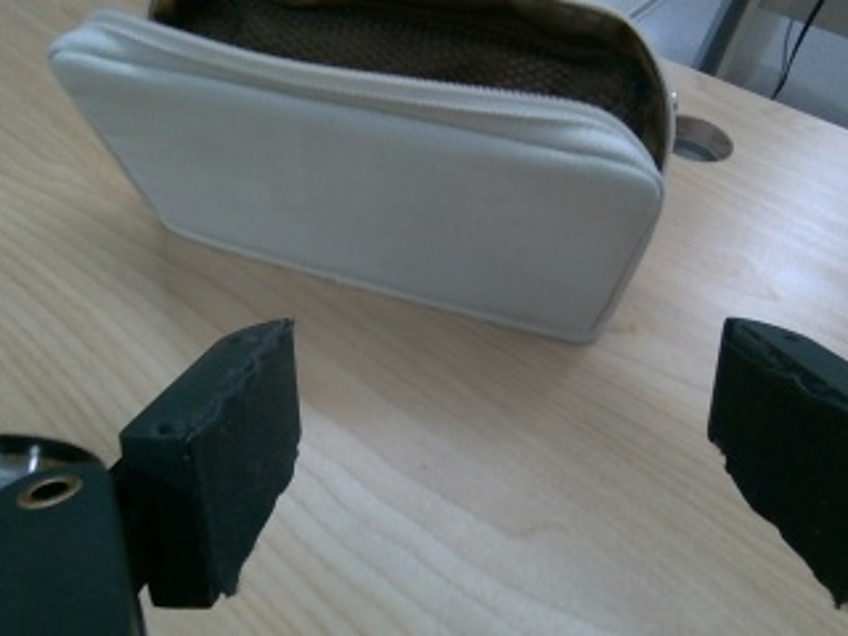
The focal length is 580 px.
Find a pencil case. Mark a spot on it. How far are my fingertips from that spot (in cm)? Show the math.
Where the fingertips would meet: at (502, 351), depth ≈ 11.2 cm
Pencil case: at (409, 147), depth ≈ 17.4 cm
Ahead = object depth − fingertip depth = 17.4 − 11.2 = 6.2 cm
Right of the fingertips ≈ -2.3 cm
Down from the fingertips ≈ -5.8 cm
Straight-line distance = √(ahead² + right² + down²) = √(6.2² + (-2.3)² + (-5.8)²) = 8.8 cm
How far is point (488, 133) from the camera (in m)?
0.163
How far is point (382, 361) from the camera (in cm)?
22.9
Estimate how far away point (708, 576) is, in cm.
18.7
